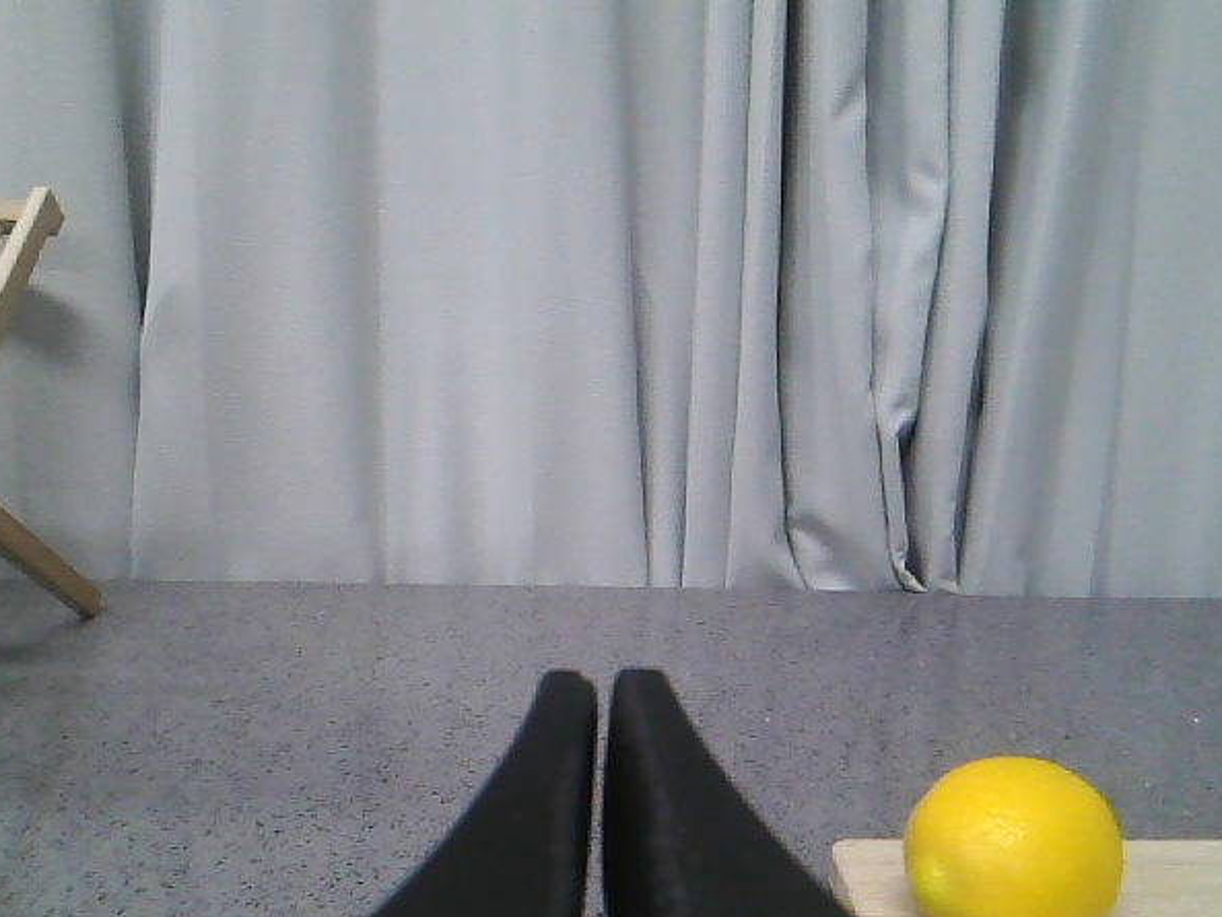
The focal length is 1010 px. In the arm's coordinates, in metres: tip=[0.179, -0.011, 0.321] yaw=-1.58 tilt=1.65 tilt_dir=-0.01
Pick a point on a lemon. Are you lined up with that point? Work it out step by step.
Lemon: pixel (1012, 843)
Where the gripper would land if lowered straight down: below the image
Gap right in the image ≈ 0.144 m
Gap up in the image ≈ 0.190 m
Image right, in the arm's axes = (cos(yaw), sin(yaw)) = (cos(-1.58), sin(-1.58)) = (-0.009, -1.000)
Image up, in the arm's axes = (-sin(yaw), cos(yaw)) = (1.000, -0.009)
Move = gap right * image right + gap up * image up = 0.144 * (-0.009, -1.000) + 0.190 * (1.000, -0.009) = (0.189, -0.146) m
Target = tip + move = (0.179, -0.011) + (0.189, -0.146) = (0.368, -0.157) m
Distance to move = sqrt(0.189^2 + (-0.146)^2) = 0.239 m
Lined up (within 0.02 m)? 0.239 >= 0.02, so no
